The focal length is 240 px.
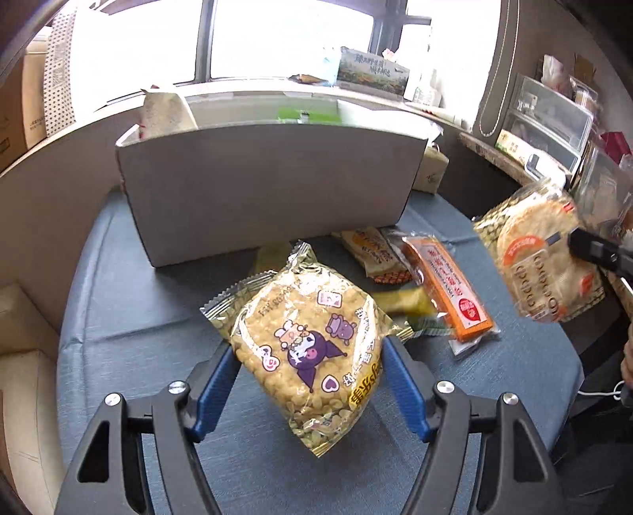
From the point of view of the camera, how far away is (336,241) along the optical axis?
25.3 cm

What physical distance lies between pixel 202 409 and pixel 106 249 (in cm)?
25.1

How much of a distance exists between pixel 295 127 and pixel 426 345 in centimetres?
20.2

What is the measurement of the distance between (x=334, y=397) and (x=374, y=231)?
0.199 m

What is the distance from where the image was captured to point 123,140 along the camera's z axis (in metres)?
0.118

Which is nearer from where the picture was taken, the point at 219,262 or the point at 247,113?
the point at 219,262

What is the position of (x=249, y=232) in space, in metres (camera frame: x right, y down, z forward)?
(-0.057, -0.039, 0.215)

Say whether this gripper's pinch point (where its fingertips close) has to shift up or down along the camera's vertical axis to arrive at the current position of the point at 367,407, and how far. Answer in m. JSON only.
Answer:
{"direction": "down", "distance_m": 0.055}

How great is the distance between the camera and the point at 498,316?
0.214m

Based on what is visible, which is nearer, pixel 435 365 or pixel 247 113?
pixel 435 365

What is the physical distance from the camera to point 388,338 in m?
0.112

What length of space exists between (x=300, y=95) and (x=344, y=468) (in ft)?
1.610

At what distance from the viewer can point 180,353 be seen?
15.0 cm

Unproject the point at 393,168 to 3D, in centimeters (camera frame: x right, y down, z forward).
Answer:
(8.4, -11.0, 22.4)

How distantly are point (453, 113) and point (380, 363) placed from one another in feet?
2.640

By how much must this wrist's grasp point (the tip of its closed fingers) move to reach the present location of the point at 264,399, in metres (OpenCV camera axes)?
(-0.031, 0.046, 0.009)

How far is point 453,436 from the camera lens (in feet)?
0.168

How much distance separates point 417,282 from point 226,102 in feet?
1.119

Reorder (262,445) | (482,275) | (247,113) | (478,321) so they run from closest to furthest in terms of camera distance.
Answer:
(262,445), (478,321), (482,275), (247,113)

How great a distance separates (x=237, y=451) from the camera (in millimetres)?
113

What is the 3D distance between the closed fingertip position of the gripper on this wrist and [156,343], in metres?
0.120

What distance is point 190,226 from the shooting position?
0.183m

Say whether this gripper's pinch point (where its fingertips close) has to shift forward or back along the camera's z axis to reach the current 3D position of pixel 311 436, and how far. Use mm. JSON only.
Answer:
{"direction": "back", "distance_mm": 40}

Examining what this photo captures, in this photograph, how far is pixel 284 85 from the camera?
1.395ft

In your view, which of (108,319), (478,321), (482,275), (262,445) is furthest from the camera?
(482,275)

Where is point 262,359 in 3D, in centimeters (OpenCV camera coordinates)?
(-2.2, 3.7, 10.2)
